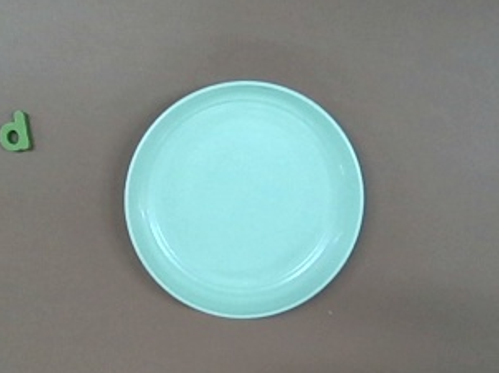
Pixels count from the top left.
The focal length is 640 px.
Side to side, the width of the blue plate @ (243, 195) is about 19.7 centimetres.
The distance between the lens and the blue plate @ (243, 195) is 55.2 centimetres.
